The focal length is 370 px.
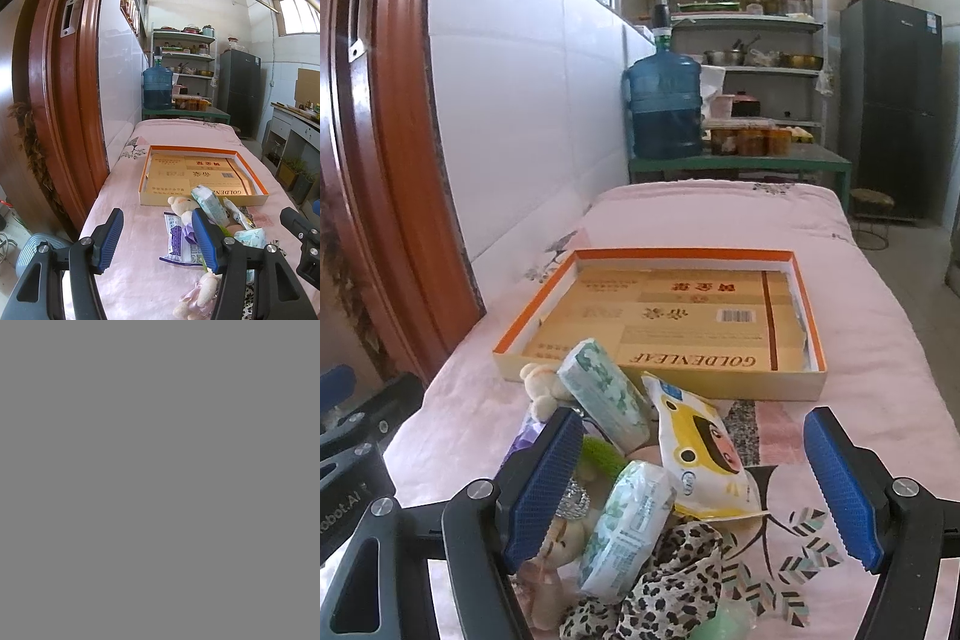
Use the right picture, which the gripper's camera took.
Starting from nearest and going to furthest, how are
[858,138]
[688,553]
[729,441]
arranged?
[688,553] < [729,441] < [858,138]

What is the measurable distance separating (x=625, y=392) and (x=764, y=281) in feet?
0.880

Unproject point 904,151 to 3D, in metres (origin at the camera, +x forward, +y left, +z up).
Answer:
(1.692, -1.584, 1.051)

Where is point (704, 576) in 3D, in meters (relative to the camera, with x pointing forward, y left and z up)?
(0.132, -0.023, -0.111)

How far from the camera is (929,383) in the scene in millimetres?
270

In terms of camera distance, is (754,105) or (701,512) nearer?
(701,512)

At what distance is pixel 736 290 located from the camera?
1.432ft

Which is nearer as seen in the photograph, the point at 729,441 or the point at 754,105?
the point at 729,441

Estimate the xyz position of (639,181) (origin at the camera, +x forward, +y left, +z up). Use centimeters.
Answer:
(132.2, 1.2, 51.1)

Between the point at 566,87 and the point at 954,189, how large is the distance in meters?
2.401

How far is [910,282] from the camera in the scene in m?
1.380

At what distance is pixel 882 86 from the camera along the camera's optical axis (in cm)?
150.6

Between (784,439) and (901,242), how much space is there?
206.9cm

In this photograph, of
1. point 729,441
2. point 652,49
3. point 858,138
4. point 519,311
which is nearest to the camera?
point 729,441

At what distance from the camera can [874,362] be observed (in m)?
0.306

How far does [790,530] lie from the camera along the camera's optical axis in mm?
197

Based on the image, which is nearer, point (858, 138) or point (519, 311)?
point (519, 311)

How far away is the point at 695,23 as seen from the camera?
69.76 inches

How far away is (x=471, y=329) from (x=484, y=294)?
55 mm

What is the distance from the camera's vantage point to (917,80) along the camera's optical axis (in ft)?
4.621

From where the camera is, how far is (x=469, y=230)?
1.450ft

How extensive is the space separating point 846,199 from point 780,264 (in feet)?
3.338

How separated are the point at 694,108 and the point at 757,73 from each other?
1.282 metres
